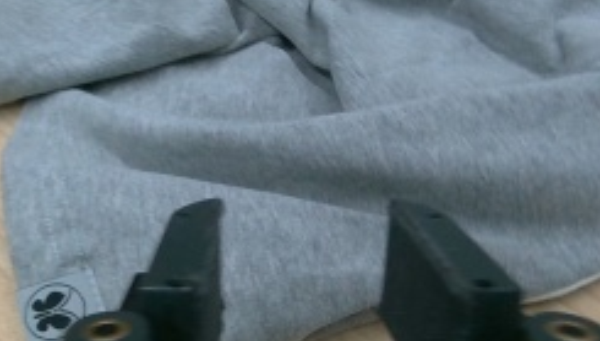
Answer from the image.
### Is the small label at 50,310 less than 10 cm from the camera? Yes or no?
no

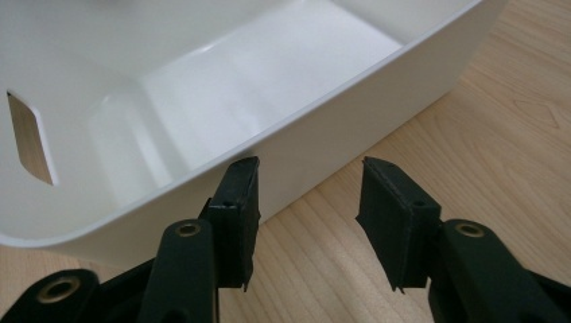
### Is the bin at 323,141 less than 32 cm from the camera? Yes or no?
yes

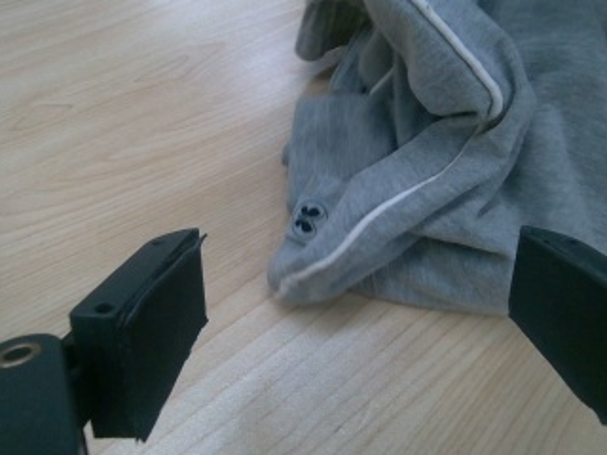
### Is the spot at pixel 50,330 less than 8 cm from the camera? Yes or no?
no

